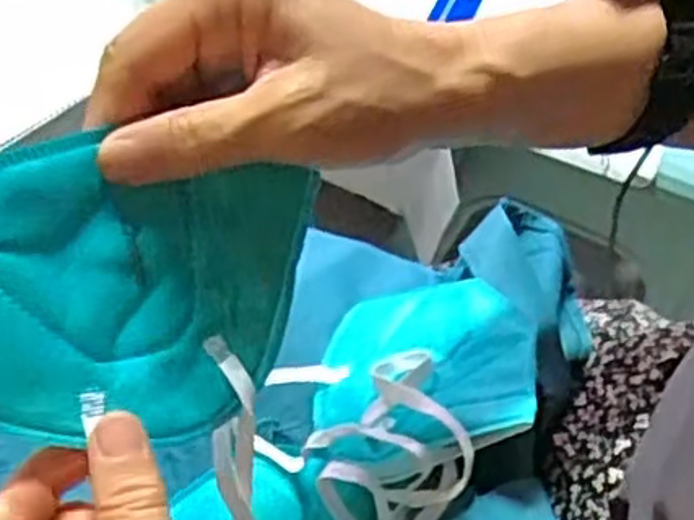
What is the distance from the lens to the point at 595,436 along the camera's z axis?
1.368ft

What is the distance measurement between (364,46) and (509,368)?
16.2cm

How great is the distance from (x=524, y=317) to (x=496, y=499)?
3.26 inches

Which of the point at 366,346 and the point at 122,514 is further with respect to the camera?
the point at 366,346

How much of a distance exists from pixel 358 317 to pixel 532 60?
192mm

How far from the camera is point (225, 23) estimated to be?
0.969 ft

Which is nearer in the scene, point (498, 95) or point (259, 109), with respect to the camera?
point (259, 109)

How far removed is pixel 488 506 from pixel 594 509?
0.04 m

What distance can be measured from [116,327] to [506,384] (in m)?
0.17

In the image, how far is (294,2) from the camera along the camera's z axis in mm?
299

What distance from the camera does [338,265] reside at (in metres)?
0.53

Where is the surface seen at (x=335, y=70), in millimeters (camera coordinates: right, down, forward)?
(-4, -59, 294)

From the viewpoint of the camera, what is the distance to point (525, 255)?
49.0 centimetres

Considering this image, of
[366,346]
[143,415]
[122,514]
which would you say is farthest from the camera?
[366,346]

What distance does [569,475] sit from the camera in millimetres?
408

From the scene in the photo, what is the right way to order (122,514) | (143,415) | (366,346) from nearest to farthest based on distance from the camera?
1. (122,514)
2. (143,415)
3. (366,346)

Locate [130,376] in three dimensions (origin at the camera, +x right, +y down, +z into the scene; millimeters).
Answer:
(-70, 38, 312)

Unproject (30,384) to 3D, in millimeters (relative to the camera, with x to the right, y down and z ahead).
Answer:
(-97, 38, 296)

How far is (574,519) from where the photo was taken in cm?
39.5

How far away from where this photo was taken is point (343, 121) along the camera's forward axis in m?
0.30

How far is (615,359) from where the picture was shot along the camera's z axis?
0.46 m

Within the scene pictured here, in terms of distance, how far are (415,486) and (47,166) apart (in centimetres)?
19.6
